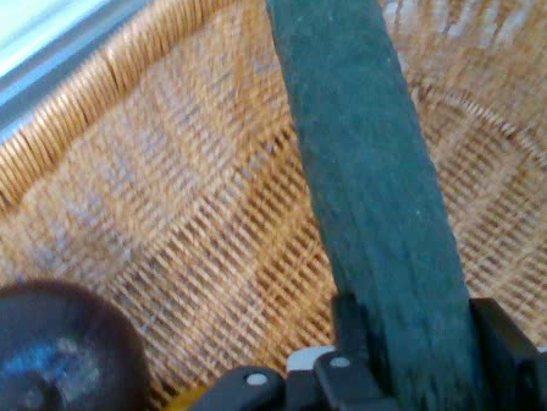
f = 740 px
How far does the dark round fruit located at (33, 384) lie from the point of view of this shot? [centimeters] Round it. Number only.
26
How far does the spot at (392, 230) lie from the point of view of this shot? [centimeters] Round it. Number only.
17
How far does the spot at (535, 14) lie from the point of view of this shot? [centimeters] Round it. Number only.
34
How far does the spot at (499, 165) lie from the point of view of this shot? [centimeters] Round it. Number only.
35
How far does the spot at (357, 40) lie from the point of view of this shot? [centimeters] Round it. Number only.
19
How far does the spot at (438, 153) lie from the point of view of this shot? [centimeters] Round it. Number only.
36
